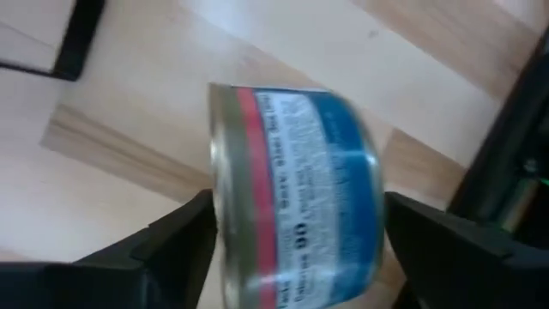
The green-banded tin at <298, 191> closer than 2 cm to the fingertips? nope
